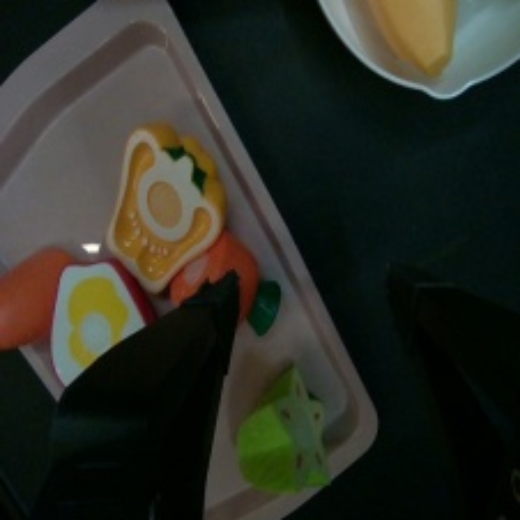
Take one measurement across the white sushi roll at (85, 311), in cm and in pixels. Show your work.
Physical size ≈ 4.5 cm
Edges: (51, 338), (128, 279)
Apparent size = √((128 − 51)² + (338 − 279)²) = 97 px
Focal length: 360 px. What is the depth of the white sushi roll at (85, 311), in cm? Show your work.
Distance = focal length × physical size ÷ apparent size = 360 × 4.5 ÷ 97 = 16.7 cm
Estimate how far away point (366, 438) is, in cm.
20.1
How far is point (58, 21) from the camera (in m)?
0.166
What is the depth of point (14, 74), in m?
0.157
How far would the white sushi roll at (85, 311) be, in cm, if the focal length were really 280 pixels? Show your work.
Distance = focal length × physical size ÷ apparent size = 280 × 4.5 ÷ 97 = 13.0 cm
